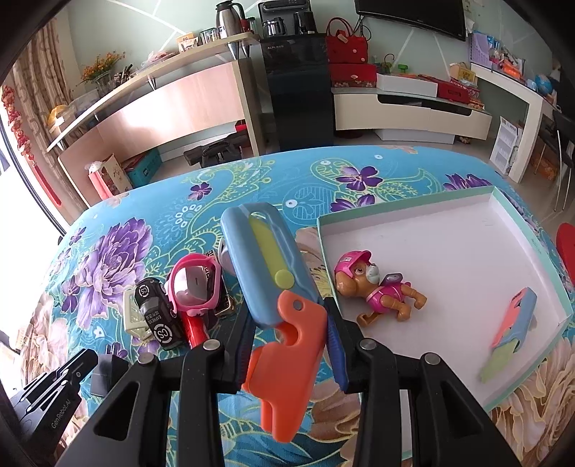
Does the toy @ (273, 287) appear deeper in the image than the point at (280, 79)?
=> no
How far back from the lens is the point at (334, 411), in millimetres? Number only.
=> 133
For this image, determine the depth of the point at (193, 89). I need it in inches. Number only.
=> 39.0
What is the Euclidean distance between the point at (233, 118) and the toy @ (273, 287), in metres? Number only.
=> 1.408
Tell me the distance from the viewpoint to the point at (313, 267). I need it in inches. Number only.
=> 8.8
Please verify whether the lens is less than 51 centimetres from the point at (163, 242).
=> yes
